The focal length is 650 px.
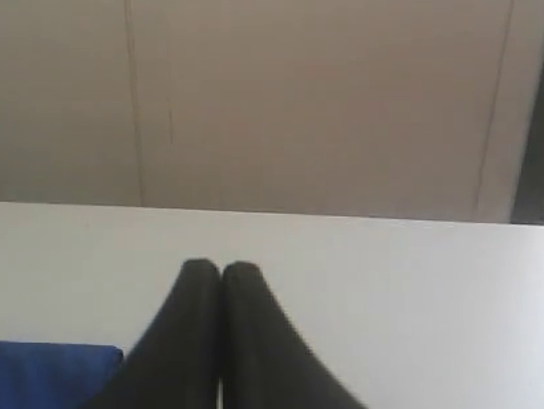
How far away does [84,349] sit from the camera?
496 mm

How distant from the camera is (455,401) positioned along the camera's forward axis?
0.498 m

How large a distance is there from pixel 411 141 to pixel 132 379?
2.679 feet

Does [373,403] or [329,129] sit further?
[329,129]

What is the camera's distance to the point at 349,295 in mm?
593

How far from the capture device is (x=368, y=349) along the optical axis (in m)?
0.537

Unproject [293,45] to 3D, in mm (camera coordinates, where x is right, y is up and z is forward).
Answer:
(27, 193, 785)

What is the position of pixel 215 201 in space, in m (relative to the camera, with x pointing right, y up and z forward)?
(-0.077, 0.004, 0.889)

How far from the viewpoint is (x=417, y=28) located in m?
0.786

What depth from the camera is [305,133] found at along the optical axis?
0.848 metres

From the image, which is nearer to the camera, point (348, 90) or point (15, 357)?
point (15, 357)

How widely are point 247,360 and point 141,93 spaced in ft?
2.470

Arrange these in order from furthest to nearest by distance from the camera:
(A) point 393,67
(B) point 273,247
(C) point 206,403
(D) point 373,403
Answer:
(A) point 393,67 > (B) point 273,247 > (D) point 373,403 > (C) point 206,403

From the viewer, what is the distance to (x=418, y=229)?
2.242 feet

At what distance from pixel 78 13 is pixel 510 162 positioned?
585mm

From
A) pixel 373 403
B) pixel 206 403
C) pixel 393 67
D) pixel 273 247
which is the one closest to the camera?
pixel 206 403

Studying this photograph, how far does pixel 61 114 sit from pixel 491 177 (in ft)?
1.874

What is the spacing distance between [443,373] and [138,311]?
9.78 inches

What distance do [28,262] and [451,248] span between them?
407 millimetres

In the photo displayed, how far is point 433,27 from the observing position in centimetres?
78.7

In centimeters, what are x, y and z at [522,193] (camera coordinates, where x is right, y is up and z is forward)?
(33.5, 1.8, 92.2)

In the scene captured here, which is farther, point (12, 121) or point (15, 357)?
point (12, 121)

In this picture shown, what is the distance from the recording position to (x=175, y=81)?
798 millimetres
